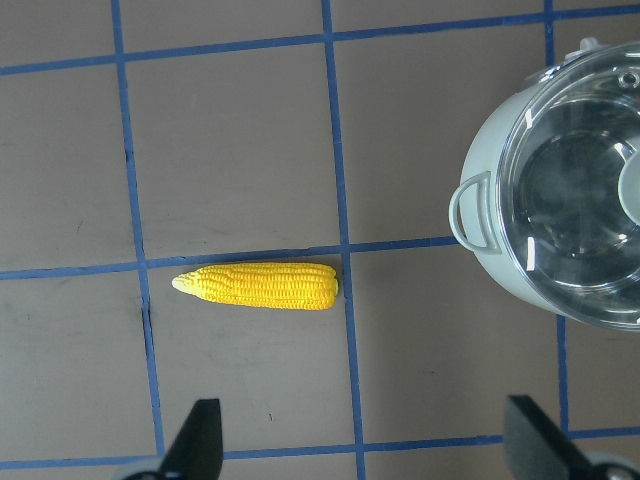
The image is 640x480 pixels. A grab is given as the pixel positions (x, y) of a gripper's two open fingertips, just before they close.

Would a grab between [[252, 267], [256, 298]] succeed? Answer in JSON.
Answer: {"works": false, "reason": "too_narrow"}

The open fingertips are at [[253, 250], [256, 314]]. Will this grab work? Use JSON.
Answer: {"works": true}

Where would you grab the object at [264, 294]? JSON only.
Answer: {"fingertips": [[256, 253], [256, 312]]}

